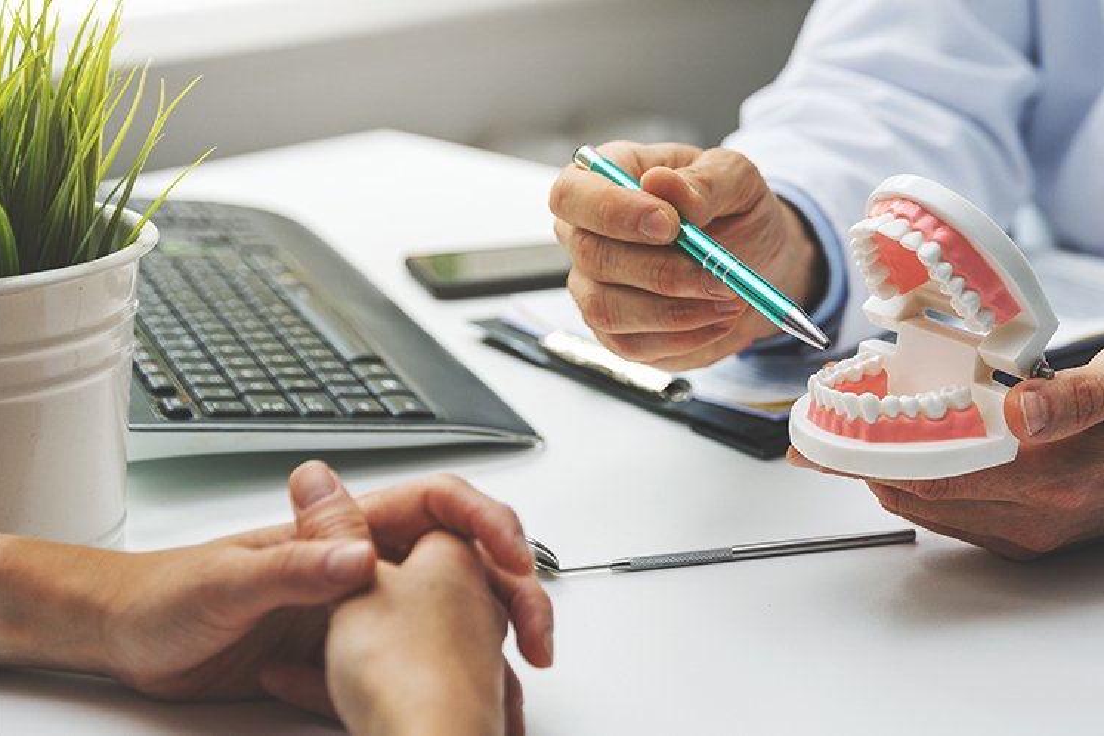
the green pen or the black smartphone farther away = the black smartphone
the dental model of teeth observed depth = 4 ft
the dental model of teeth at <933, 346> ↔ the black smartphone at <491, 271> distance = 2 ft
